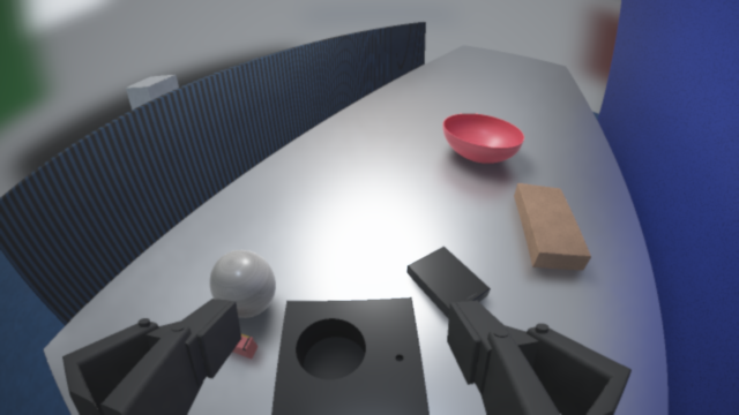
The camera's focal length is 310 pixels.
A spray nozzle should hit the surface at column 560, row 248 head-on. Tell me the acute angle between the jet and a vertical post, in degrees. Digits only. 2
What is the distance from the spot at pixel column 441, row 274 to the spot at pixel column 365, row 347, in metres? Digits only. 0.109
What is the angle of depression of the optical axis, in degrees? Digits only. 38
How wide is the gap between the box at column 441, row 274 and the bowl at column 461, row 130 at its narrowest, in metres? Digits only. 0.170
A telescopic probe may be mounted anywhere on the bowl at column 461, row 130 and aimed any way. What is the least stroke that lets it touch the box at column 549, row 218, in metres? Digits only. 0.054
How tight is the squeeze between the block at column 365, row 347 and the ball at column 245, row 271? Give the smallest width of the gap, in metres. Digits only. 0.030
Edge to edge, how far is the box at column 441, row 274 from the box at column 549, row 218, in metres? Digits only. 0.065
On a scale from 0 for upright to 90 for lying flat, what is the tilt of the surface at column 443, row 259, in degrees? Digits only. 90
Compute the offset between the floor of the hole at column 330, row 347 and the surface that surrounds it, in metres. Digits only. 0.026
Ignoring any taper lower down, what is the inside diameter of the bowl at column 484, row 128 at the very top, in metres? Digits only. 0.124
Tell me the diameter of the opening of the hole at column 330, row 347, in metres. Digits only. 0.042
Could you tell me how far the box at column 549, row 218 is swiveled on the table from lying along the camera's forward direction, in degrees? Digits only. 12
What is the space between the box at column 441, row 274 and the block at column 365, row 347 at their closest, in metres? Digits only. 0.036
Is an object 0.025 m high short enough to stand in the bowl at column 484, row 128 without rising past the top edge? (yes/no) yes
